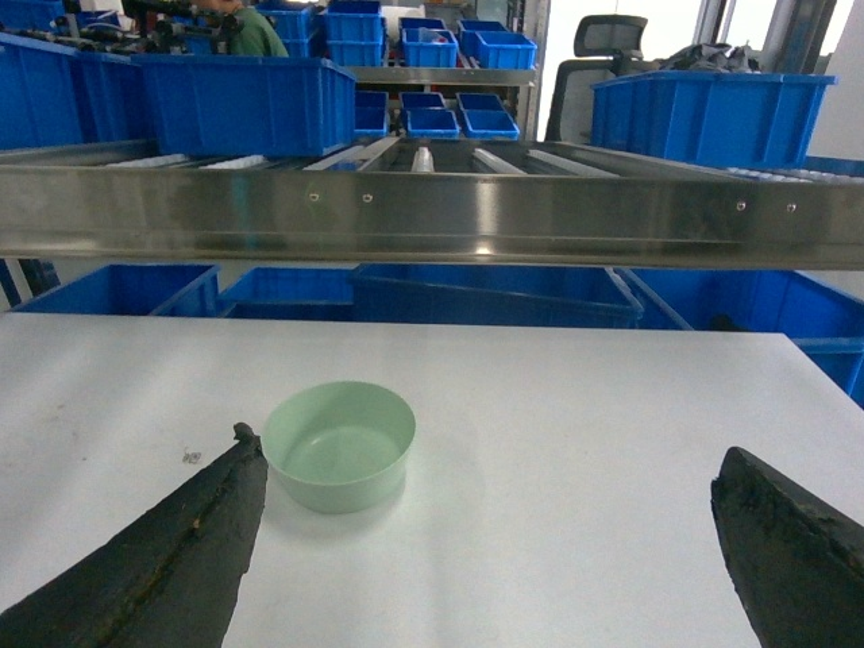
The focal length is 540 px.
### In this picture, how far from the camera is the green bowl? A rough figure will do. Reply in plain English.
0.47 metres from the camera.

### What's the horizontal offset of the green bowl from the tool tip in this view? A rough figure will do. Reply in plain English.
Close to 0.10 metres left.

